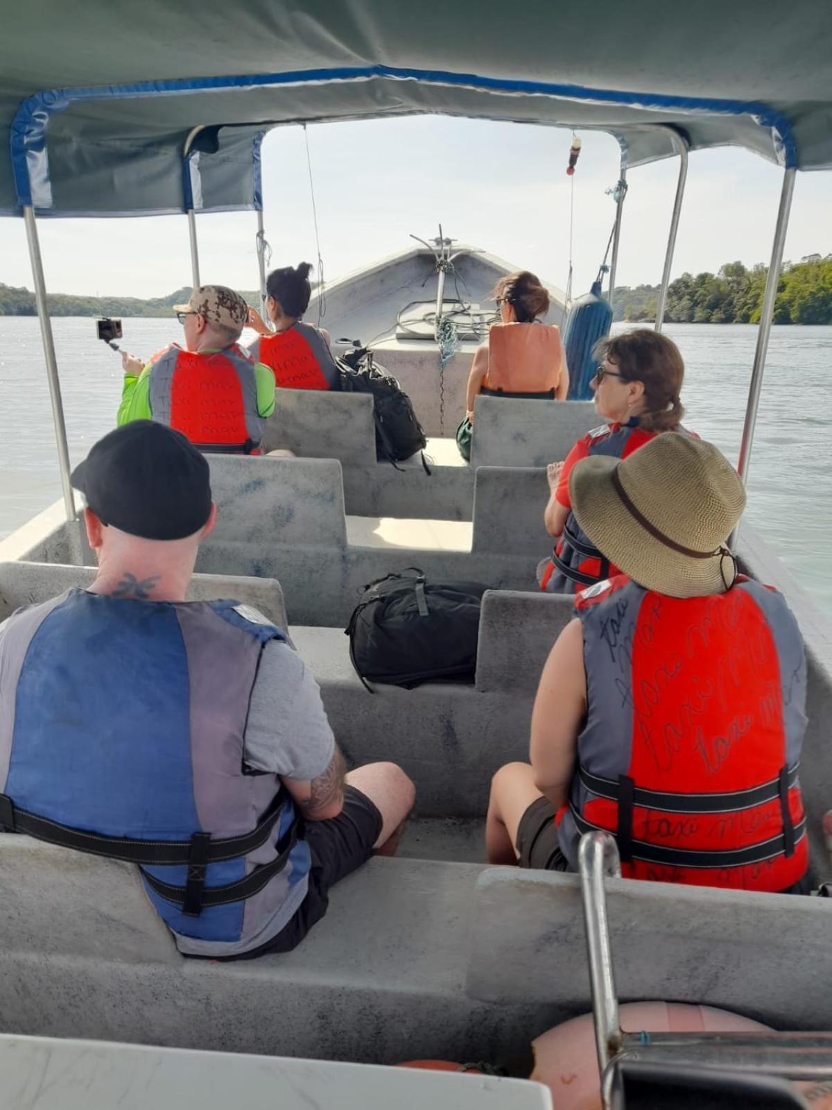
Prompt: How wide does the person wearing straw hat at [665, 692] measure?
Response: 0.45 m

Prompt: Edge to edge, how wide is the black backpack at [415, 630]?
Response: 0.34 m

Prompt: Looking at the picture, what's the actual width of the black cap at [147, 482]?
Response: 0.18 m

